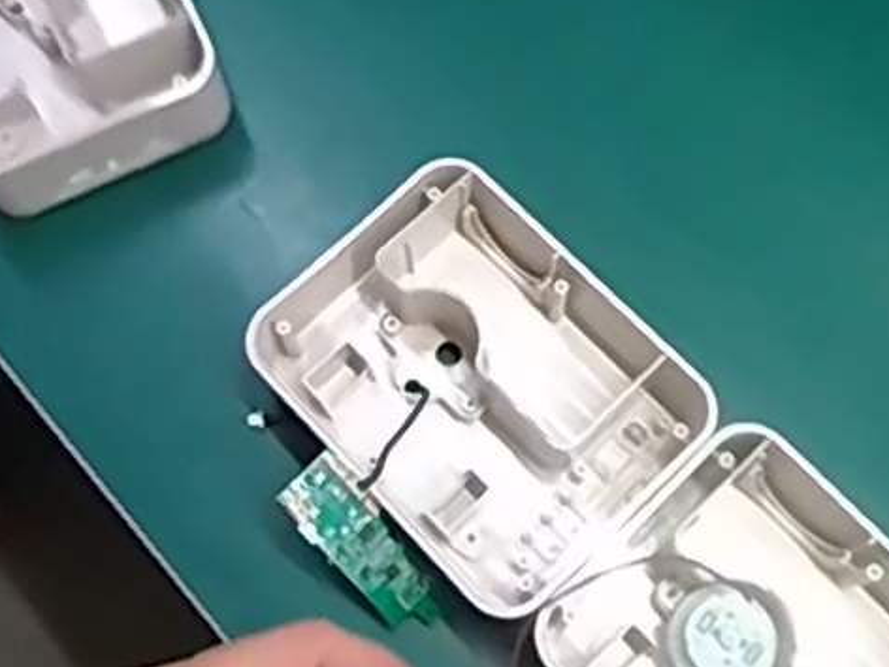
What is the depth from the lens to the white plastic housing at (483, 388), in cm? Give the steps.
Edges: (333, 244), (614, 529)
Physical size across the line of sight ≈ 13.2 cm
Size in the image = sqrt((614 - 333)^2 + (529 - 244)^2) = 400 px
Focal length ≈ 1240 px
Depth = focal length * physical size / size in the image = 1240 * 13.2 / 400 = 40.9 cm
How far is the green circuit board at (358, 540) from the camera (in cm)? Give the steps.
Edges: (296, 475), (434, 621)
Physical size across the line of sight ≈ 6.3 cm
Size in the image = sqrt((434 - 296)^2 + (621 - 475)^2) = 201 px
Depth = focal length * physical size / size in the image = 1240 * 6.3 / 201 = 38.9 cm
